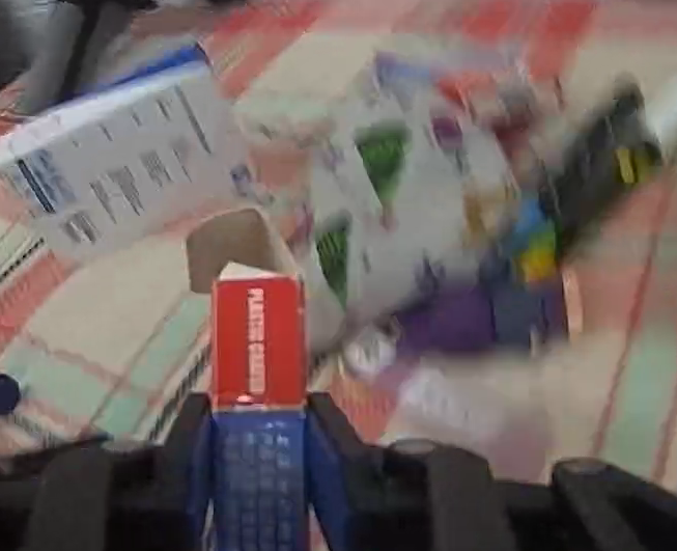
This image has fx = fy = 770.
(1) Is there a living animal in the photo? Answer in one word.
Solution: No
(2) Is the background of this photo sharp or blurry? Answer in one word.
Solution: Blurry
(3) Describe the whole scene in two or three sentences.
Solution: A dark gripper holds a small red and blue box above a plaid cloth in red, cream and green. Behind it lie a white and blue box with printed text, a white package with green markings, and several other colourful items. Most of the background is smeared by motion.
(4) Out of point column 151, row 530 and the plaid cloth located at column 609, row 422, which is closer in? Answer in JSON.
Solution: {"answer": "point column 151, row 530"}
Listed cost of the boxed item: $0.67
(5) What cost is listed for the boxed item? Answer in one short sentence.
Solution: The listed cost is $0.67.
